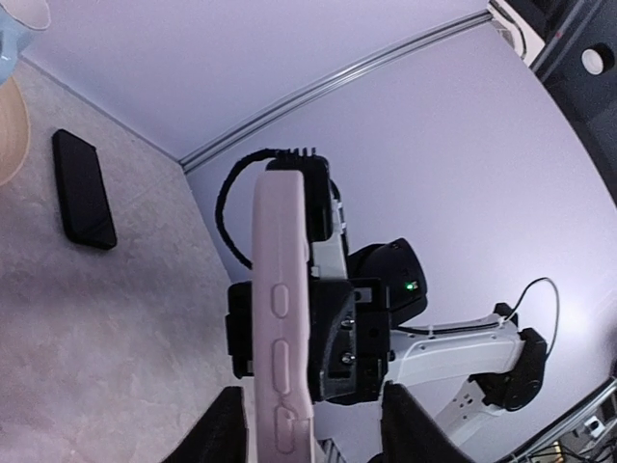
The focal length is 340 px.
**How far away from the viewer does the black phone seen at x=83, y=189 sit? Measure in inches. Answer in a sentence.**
In this image, the depth of the black phone seen at x=83, y=189 is roughly 12.7 inches.

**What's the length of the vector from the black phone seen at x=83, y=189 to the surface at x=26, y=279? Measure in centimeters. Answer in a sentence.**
The estimated distance from the surface at x=26, y=279 to the black phone seen at x=83, y=189 is 14.8 centimeters.

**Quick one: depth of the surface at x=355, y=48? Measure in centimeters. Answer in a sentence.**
The range from the camera to the surface at x=355, y=48 is 71.8 centimeters.

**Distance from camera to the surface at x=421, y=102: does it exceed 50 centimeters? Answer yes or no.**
yes

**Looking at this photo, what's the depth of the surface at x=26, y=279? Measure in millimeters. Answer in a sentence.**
The range from the camera to the surface at x=26, y=279 is 206 millimeters.

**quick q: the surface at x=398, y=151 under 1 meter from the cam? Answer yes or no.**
yes

